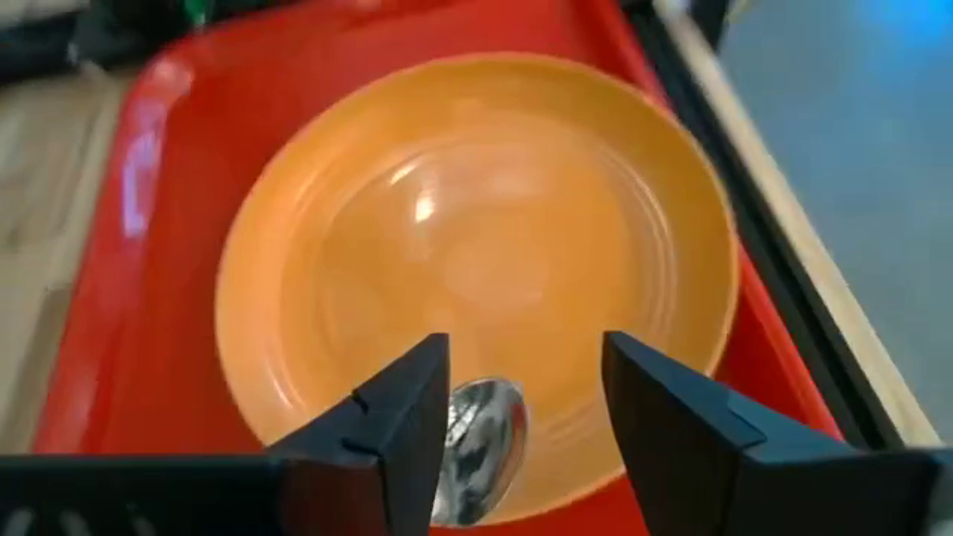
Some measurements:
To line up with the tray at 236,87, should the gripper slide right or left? left
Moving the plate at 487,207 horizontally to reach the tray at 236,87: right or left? left
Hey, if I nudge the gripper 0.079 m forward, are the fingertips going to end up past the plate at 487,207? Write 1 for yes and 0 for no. 0
